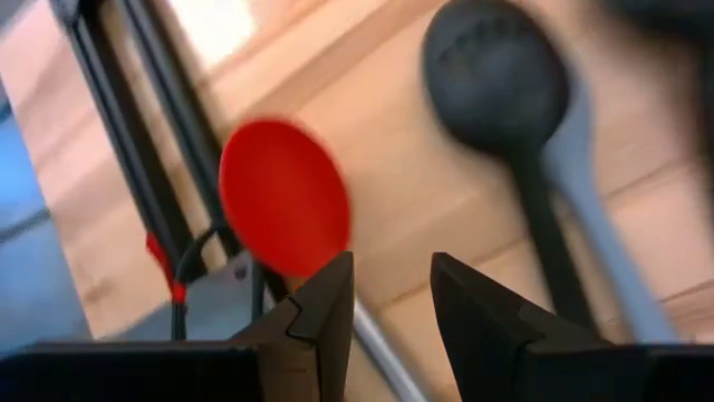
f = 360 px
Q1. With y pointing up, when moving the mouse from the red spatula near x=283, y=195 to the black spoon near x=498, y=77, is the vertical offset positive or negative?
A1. positive

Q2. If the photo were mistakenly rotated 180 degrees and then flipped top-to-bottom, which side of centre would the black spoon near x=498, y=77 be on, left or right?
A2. left

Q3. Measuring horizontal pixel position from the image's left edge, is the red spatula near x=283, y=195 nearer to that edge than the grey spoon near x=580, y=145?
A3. yes

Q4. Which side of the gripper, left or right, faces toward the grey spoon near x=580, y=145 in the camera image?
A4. right

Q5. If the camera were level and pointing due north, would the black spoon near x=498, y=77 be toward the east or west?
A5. east

